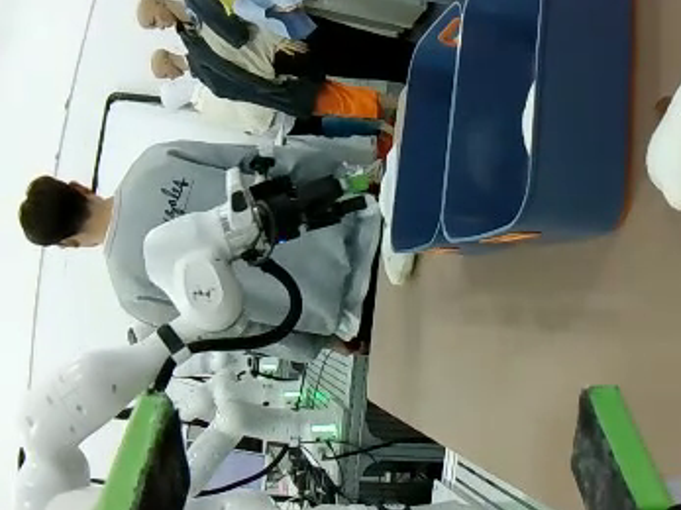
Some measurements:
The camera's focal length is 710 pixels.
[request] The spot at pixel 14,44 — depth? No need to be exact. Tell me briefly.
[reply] 479 cm or so.
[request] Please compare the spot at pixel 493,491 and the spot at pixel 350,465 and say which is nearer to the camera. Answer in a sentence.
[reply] The spot at pixel 493,491 is closer to the camera.
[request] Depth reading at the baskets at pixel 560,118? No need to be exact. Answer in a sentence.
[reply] The baskets at pixel 560,118 sit about 52 cm away.
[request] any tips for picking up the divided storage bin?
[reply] Grip it by a side wall or the orange-trimmed handle openings and keep it level so nothing inside spills.
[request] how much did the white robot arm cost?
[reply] Can't tell from a photo.
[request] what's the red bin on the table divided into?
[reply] The bin is dark blue, not red, and a divider splits it into compartments.
